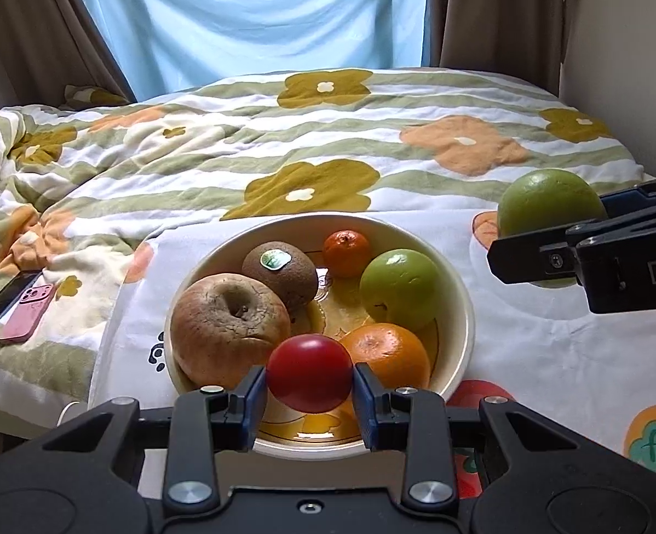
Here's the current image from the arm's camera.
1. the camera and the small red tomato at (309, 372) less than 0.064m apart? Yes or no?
no
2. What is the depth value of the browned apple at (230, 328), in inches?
about 8.2in
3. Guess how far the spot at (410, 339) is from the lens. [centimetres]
about 22.2cm
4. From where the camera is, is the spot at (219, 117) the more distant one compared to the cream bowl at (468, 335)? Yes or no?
yes
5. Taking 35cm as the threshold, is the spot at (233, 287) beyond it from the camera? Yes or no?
no
